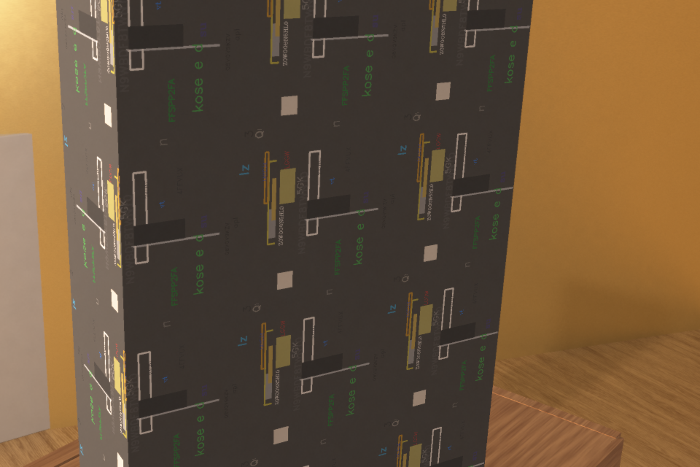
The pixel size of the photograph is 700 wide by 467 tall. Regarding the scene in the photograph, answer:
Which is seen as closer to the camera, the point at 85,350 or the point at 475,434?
the point at 85,350

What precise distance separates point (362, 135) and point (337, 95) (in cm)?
2.0

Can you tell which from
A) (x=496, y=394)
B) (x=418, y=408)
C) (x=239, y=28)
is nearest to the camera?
(x=239, y=28)

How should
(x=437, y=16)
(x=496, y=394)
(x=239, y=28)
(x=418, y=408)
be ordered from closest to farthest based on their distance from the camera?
(x=239, y=28) < (x=437, y=16) < (x=418, y=408) < (x=496, y=394)

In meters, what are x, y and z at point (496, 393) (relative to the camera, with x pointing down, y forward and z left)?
(0.097, 0.634, -0.089)

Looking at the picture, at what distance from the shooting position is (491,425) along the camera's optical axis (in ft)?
1.965

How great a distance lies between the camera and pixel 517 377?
3885mm

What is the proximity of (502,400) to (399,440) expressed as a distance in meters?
0.192

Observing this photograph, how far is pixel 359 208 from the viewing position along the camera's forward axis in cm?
39.9

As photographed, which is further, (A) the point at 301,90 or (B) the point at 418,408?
(B) the point at 418,408

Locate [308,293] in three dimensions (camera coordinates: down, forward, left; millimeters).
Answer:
(23, 399, 16)

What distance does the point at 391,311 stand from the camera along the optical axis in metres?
0.424

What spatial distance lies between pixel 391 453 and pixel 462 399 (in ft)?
0.132

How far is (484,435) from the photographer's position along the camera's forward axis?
47.7cm

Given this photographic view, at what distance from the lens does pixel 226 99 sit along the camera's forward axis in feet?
1.163

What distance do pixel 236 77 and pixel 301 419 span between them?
143 millimetres

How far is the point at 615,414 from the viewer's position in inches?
144.26

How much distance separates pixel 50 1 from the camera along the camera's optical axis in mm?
2954

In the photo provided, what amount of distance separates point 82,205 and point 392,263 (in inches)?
4.78

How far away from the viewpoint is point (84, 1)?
348 millimetres

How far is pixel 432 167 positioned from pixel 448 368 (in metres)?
0.094

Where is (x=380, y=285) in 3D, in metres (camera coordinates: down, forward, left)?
(0.021, 0.416, -0.012)
